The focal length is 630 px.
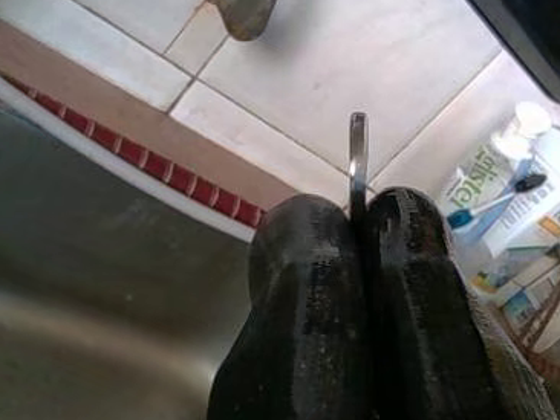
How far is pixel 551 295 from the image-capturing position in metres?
0.643

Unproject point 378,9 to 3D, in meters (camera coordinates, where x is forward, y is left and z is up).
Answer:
(0.440, -0.072, 0.146)

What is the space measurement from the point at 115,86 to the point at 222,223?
12.3 centimetres

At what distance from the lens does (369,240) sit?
0.088m

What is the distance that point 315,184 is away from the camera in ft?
1.730

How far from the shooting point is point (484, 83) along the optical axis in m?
0.506

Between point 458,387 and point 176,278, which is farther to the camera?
point 176,278

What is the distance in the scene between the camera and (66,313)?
1.425 feet

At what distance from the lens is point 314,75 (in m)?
0.462

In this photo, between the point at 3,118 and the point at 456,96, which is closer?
the point at 3,118

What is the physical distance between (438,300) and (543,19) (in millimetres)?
428

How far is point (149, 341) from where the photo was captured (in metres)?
0.468

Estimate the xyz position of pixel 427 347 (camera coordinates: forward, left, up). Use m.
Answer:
(0.063, -0.015, -0.014)

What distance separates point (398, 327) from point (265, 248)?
0.096 ft

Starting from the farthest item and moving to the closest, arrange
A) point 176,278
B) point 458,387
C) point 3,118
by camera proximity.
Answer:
point 176,278 > point 3,118 > point 458,387

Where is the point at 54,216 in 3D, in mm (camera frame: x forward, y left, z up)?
(382, 138, -4)

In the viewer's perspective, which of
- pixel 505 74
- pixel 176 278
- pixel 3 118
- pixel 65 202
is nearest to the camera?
pixel 3 118

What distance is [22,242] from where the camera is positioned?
389 mm

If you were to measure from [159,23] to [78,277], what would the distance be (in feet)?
0.585

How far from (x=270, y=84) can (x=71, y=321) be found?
0.727ft

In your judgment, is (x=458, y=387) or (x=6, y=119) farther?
(x=6, y=119)

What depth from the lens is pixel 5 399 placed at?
38.9 centimetres

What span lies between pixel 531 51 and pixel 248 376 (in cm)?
47.3
